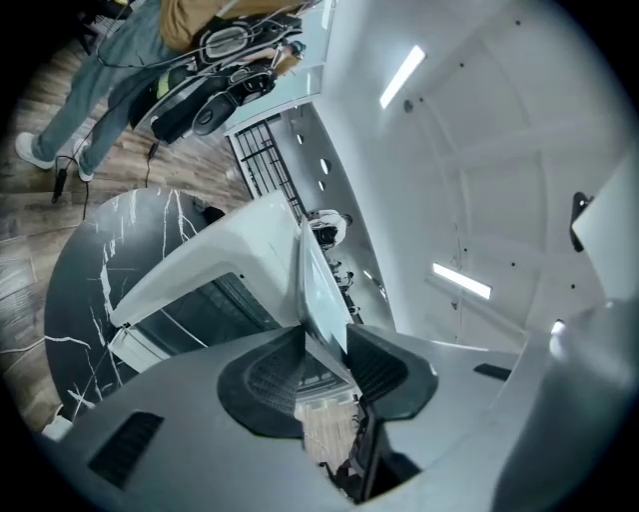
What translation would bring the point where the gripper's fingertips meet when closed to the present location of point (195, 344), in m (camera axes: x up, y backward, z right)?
(-0.103, -0.081, -0.227)

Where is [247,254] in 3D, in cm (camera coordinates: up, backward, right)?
(0.0, -7.7, -4.1)

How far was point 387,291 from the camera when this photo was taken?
3.945 meters

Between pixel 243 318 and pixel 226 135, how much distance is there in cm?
385.1

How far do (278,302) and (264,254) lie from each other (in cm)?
3.8

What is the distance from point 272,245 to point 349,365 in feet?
0.375

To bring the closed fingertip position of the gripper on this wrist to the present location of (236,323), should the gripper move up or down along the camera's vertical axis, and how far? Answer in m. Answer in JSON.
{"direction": "down", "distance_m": 0.115}

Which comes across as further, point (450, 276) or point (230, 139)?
point (230, 139)

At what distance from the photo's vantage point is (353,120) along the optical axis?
2.571 m

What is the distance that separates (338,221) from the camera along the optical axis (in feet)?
6.376

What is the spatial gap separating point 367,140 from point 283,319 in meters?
3.681

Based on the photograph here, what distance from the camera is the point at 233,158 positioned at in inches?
100.05

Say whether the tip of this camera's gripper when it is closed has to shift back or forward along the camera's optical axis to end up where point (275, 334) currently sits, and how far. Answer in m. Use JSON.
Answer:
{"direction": "back", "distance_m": 0.023}

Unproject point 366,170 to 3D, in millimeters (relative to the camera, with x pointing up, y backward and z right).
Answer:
(1795, -2940, 951)

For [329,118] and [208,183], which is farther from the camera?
[329,118]

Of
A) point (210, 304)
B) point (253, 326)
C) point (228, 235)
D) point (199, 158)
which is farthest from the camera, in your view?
point (199, 158)

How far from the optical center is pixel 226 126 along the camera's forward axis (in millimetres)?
2276

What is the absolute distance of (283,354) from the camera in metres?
0.076

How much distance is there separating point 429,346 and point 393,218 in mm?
3593

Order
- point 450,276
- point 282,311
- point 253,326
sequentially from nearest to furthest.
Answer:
1. point 282,311
2. point 253,326
3. point 450,276

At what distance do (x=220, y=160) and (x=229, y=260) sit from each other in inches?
117.34

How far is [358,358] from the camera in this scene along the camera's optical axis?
92mm

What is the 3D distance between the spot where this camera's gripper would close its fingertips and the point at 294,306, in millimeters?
34

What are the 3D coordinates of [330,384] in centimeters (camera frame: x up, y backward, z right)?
(-26.4, -24.9, 1.7)

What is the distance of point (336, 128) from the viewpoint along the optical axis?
268.2cm

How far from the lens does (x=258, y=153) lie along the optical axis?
280.9cm
